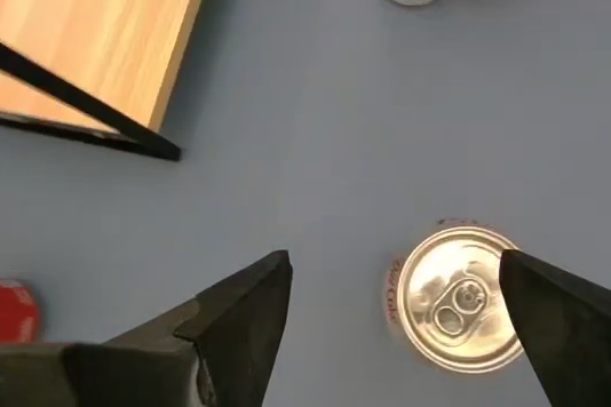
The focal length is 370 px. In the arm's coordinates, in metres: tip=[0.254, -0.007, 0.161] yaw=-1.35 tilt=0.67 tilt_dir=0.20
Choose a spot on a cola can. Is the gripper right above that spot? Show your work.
Cola can: pixel (460, 298)
Where the gripper would land: (373, 305)
Gap right in the picture ~ 0.028 m
Gap up in the picture ~ -0.006 m
Picture right, in the arm's axes = (cos(yaw), sin(yaw)) = (cos(-1.35), sin(-1.35)) = (0.219, -0.976)
Picture up, in the arm's axes = (-sin(yaw), cos(yaw)) = (0.976, 0.219)
Move = gap right * picture right + gap up * picture up = 0.028 * (0.219, -0.976) + (-0.006) * (0.976, 0.219) = (0.000, -0.029) m
Target = tip + move = (0.254, -0.007) + (0.000, -0.029) = (0.254, -0.036) m
Distance to move = sqrt(0.000**2 + (-0.029)**2) = 0.029 m
Lined up (within 0.02 m)? 0.029 >= 0.02, so no
